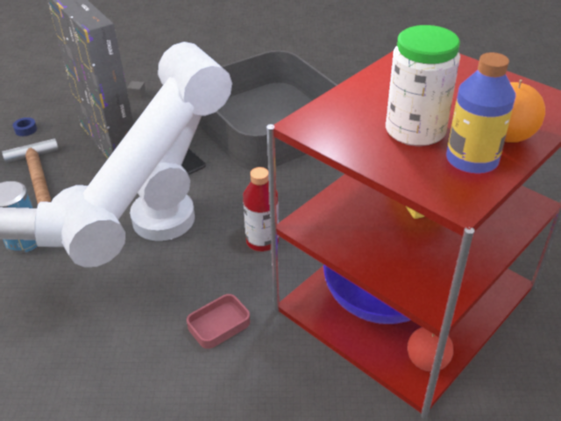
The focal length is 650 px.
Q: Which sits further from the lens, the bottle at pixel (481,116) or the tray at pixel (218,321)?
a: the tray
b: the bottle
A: a
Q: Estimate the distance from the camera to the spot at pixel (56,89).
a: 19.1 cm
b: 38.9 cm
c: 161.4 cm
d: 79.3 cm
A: c
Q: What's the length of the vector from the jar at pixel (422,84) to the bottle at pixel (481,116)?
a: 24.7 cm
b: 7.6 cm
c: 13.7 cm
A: b
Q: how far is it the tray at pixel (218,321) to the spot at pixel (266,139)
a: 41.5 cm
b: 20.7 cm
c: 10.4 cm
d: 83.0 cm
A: a
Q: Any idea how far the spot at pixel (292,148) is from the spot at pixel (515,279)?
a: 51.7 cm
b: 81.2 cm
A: a
